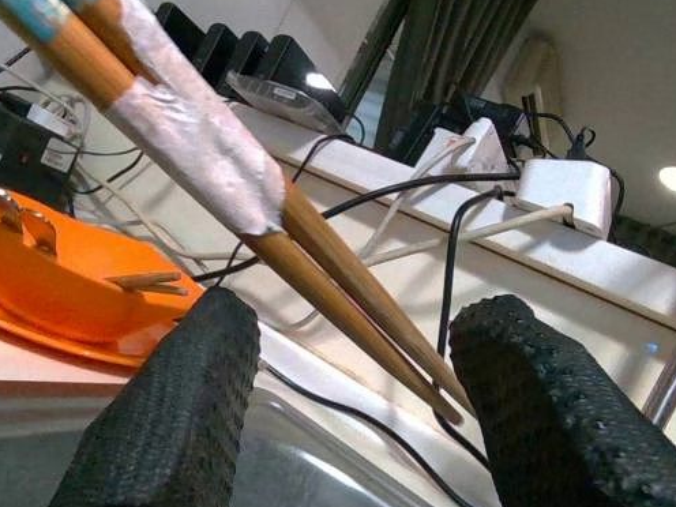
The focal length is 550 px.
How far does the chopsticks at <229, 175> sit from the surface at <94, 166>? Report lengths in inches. 29.4 inches
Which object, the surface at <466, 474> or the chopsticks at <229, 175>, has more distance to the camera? the surface at <466, 474>
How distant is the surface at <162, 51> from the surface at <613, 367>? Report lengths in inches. 17.6 inches
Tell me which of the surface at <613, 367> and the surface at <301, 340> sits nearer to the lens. the surface at <613, 367>
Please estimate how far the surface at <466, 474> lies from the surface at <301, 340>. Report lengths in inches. 8.0 inches
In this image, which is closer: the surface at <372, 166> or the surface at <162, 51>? the surface at <162, 51>
